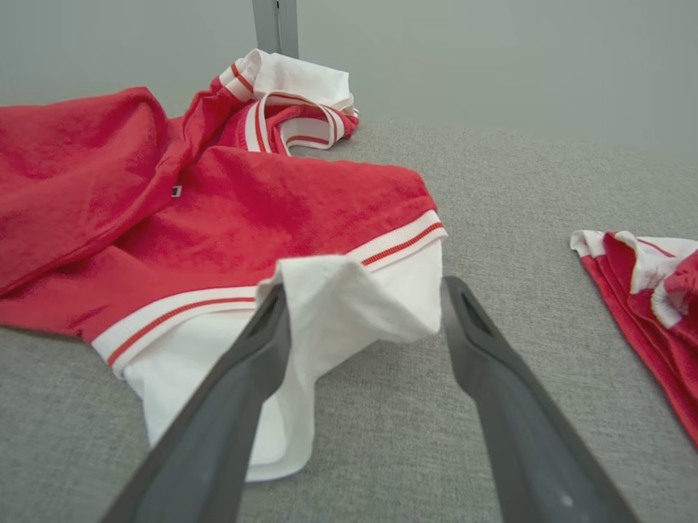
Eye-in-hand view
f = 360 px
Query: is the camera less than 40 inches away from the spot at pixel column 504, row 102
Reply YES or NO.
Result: YES.
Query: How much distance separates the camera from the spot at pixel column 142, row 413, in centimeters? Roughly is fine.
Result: Approx. 14 centimeters.
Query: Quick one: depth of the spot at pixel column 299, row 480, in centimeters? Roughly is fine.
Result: Approx. 13 centimeters.
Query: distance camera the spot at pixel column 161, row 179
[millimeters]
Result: Approx. 195 millimeters.
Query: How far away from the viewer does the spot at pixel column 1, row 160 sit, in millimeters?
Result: Approx. 207 millimeters.
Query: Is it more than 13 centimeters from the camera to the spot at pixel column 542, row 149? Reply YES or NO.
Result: YES.
